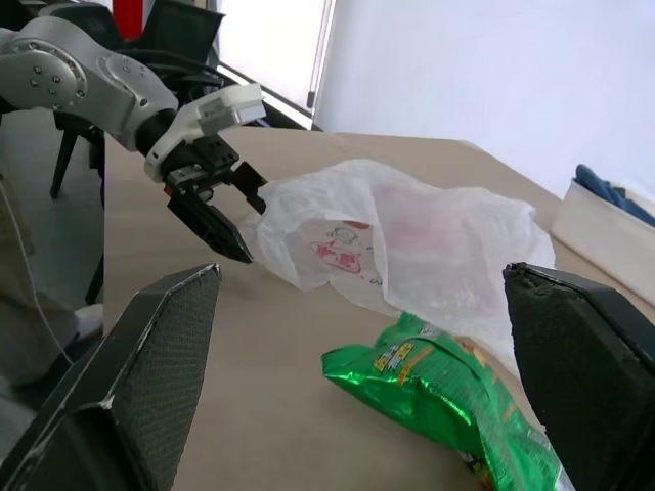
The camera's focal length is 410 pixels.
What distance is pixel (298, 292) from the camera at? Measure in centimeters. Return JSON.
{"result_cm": 37.1}
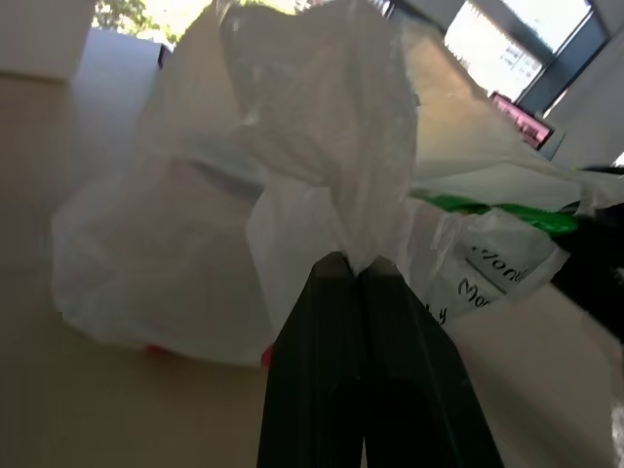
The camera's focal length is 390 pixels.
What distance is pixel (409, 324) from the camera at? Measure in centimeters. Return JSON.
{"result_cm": 6.7}
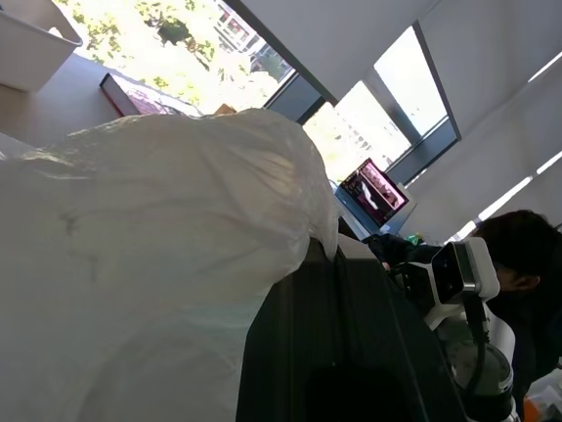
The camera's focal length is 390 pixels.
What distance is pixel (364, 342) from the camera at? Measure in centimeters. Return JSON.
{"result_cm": 5.9}
